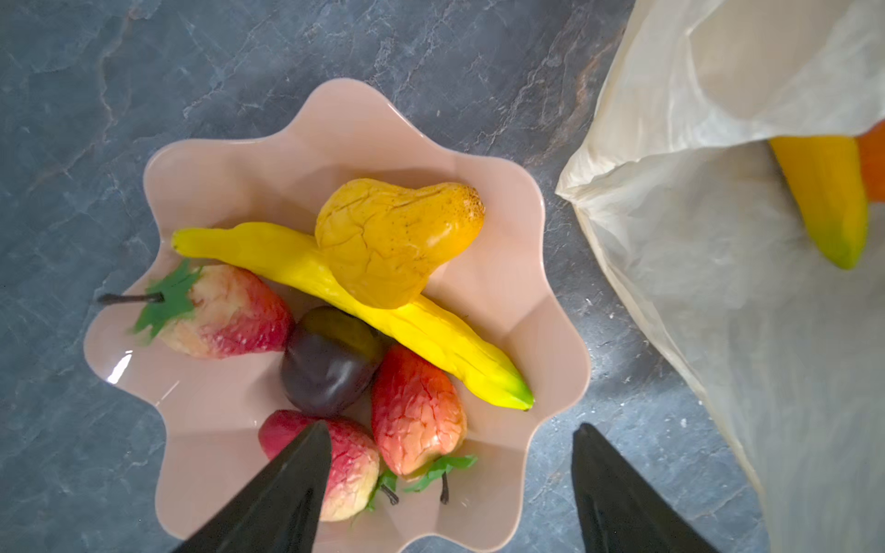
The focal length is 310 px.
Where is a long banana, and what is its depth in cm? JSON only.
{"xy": [455, 350], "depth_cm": 18.1}
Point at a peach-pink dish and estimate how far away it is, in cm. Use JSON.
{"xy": [334, 124], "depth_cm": 16.0}
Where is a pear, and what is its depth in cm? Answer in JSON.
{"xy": [392, 239], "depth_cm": 14.2}
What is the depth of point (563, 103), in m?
0.21
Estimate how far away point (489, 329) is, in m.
0.20
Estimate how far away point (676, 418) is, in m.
0.23
